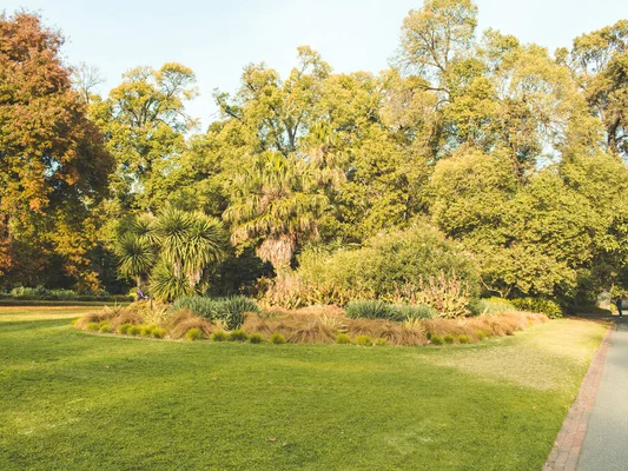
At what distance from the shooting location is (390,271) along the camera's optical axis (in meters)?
19.0

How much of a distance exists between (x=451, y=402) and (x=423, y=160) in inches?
1067

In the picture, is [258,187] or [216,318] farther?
[258,187]

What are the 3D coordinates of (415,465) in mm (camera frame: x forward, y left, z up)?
(4609, -903, -2054)

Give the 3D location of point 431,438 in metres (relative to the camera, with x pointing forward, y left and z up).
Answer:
(5.40, -1.23, -2.12)

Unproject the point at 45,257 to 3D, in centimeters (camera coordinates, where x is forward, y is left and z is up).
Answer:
(2426, 1268, -103)

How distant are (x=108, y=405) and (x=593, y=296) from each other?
32182 mm

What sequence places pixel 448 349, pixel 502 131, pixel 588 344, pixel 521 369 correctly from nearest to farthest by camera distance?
1. pixel 521 369
2. pixel 448 349
3. pixel 588 344
4. pixel 502 131

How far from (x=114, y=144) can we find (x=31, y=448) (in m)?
33.0

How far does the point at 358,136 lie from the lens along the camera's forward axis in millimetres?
35620

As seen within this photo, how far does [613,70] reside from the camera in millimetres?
35667

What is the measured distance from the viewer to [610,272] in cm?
2666

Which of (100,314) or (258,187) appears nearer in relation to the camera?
(100,314)

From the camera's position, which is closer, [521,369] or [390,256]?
[521,369]

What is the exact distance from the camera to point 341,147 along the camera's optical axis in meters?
34.2

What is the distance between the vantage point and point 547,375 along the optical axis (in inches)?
378

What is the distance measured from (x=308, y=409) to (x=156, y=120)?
35073 mm

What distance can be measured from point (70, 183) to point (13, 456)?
68.9 ft

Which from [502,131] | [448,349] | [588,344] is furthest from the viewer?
[502,131]

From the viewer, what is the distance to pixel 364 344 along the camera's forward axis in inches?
497

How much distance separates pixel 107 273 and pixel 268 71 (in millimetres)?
18737

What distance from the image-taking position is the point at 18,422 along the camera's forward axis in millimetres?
5238

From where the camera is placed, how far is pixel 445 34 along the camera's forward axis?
113 ft
